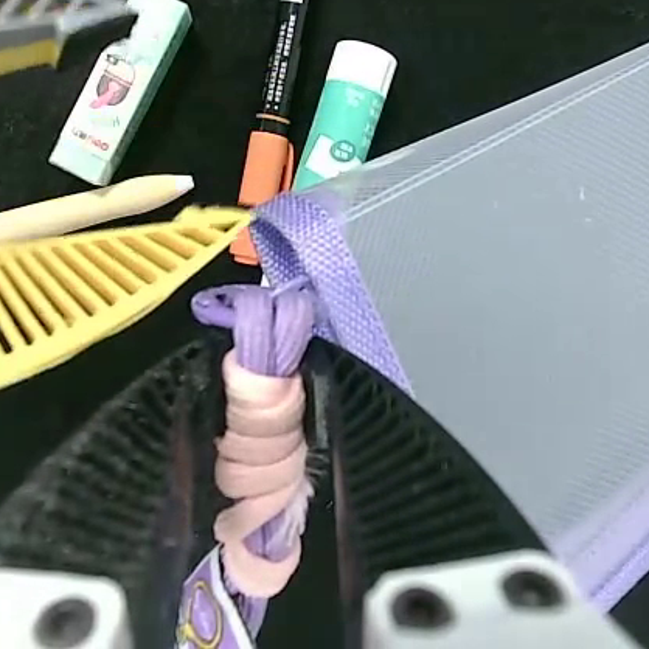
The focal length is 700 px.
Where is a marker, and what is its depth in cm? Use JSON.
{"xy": [283, 44], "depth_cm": 22.0}
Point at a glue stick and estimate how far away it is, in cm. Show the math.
Position in the image: (343, 114)
Edges: (328, 178), (369, 44)
Size in pixels = √((369 − 328)² + (178 − 44)²) = 140 px
Real size ≈ 4.2 cm
Depth = focal length × real size ÷ size in pixels = 700 × 4.2 ÷ 140 = 21.0 cm
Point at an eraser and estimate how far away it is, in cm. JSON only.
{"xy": [121, 81], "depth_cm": 21.1}
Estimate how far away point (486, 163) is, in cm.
17.5
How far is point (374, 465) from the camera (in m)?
0.082
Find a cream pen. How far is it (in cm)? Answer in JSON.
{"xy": [50, 222], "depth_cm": 21.5}
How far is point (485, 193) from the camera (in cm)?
17.4
